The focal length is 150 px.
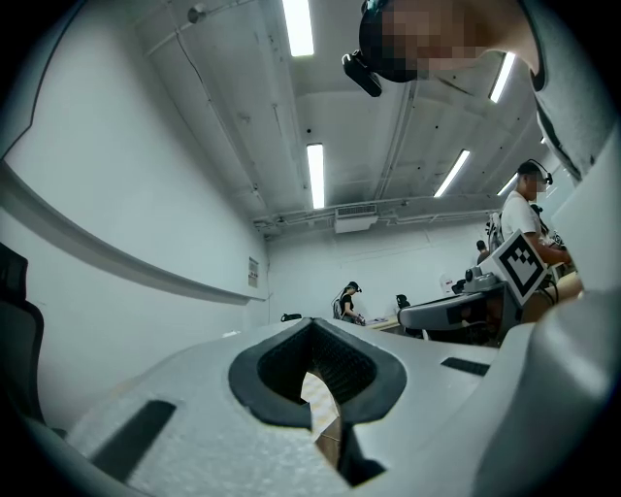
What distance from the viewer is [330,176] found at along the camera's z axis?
8.731 ft

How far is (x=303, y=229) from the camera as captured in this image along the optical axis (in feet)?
12.529

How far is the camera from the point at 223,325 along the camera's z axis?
68.02 inches

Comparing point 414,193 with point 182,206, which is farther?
point 414,193

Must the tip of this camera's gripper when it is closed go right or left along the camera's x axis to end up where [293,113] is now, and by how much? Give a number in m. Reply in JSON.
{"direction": "left", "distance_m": 0.208}

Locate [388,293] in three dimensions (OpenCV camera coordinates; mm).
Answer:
(1756, 1061, 2970)

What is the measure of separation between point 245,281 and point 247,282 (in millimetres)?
67

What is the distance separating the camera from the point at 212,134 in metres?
1.387

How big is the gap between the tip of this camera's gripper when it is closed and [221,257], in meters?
2.104

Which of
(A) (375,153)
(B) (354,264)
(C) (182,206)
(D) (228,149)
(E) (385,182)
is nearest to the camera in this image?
(C) (182,206)

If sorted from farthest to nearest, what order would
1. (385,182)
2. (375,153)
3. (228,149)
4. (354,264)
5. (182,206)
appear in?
1. (354,264)
2. (385,182)
3. (375,153)
4. (228,149)
5. (182,206)

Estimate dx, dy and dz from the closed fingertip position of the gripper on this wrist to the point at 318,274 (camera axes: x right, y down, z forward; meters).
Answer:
(0.187, 0.588, 3.209)

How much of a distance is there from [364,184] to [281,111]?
7.060 feet

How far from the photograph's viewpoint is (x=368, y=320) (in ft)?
8.739

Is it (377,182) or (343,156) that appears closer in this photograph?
(343,156)

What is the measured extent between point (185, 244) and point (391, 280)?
12.248ft

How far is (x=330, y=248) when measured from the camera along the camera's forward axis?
11.601ft

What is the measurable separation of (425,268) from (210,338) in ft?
14.576

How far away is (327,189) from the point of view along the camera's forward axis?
2.958 meters

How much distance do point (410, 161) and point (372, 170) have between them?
3.328ft

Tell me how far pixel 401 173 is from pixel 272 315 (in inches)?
171.31

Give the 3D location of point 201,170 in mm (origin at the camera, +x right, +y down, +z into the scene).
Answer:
(-1413, -989, 1516)

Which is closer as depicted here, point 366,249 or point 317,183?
point 317,183

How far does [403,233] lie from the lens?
11.546 ft

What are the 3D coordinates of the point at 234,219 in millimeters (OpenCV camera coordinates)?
(-1288, -451, 2302)

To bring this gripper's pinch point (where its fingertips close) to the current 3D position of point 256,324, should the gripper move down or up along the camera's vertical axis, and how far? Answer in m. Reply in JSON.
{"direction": "down", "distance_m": 1.512}

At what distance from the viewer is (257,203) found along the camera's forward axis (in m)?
2.686
